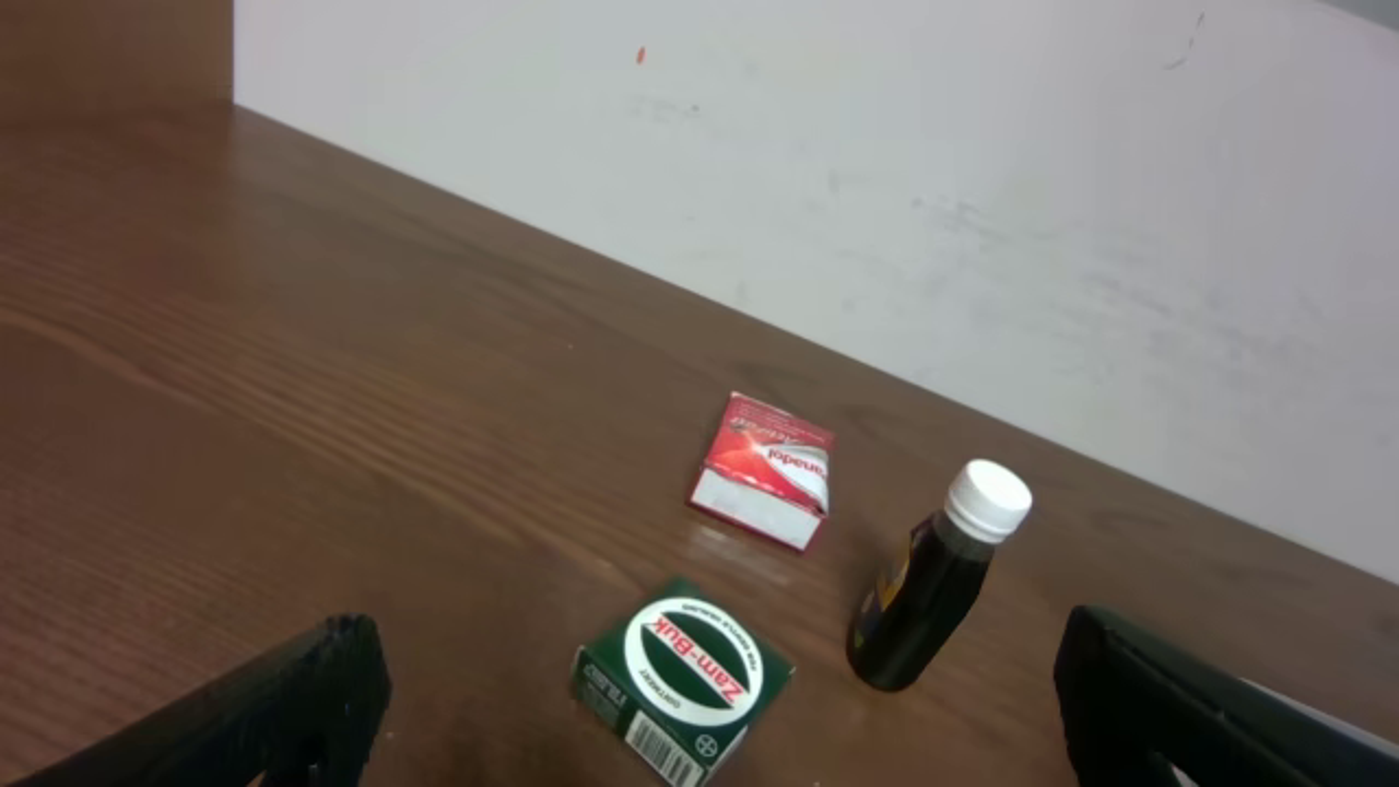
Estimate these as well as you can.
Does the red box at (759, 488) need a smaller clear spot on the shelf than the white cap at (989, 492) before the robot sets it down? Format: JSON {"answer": "no"}
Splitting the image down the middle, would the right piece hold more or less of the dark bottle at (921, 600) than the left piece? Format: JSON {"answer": "more"}
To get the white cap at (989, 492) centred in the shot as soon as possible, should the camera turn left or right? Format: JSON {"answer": "right"}
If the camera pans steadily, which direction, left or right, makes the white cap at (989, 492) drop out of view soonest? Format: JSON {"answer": "left"}
